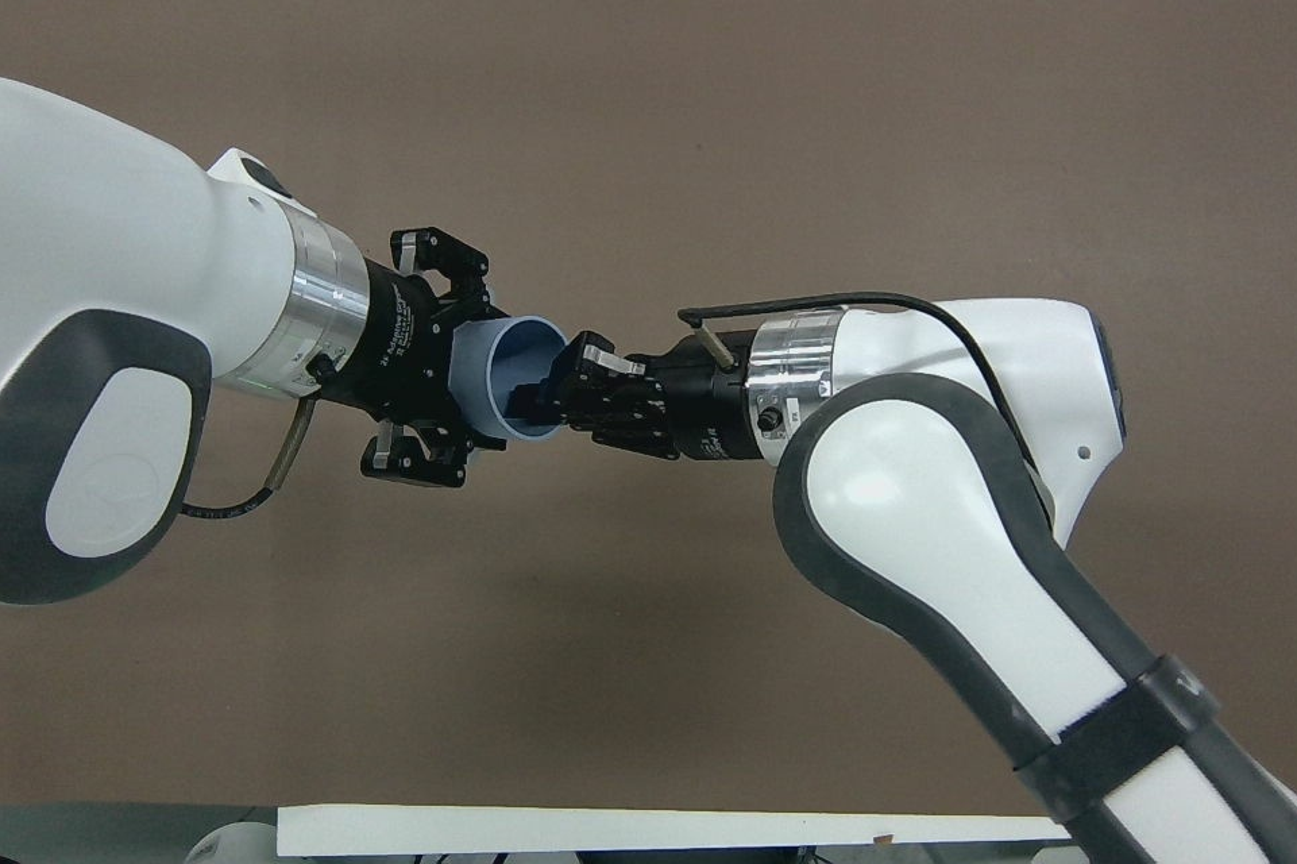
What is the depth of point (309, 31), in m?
0.877
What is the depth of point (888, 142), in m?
0.877
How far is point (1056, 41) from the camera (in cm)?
88.3
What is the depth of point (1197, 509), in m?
0.844
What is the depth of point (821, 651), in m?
0.837
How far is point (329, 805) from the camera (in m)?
0.816
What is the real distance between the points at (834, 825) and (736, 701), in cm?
14.0
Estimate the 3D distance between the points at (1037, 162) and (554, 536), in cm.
57.5
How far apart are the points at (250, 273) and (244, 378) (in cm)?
5.4
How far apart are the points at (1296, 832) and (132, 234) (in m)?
0.427
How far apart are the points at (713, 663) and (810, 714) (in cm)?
9.8
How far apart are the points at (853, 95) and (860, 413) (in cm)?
60.2
